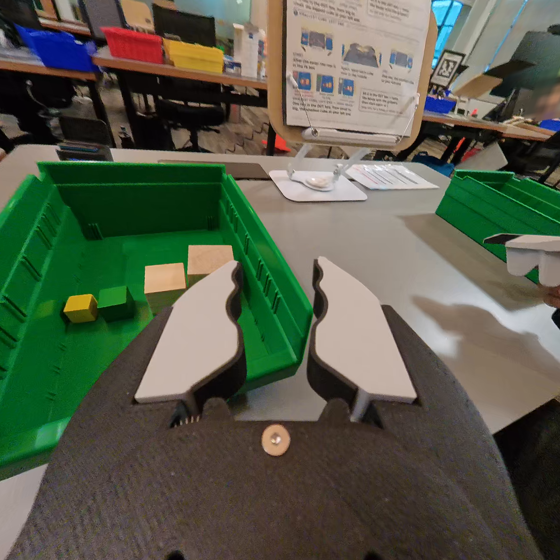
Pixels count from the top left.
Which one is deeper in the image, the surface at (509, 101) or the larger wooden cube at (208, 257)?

the surface at (509, 101)

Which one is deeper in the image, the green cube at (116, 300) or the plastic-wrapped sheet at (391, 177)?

the plastic-wrapped sheet

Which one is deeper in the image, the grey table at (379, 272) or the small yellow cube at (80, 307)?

the grey table

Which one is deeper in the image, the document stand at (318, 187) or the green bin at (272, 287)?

the document stand

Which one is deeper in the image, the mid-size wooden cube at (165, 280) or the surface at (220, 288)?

the mid-size wooden cube at (165, 280)

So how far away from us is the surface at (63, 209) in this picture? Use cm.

about 28.8 centimetres

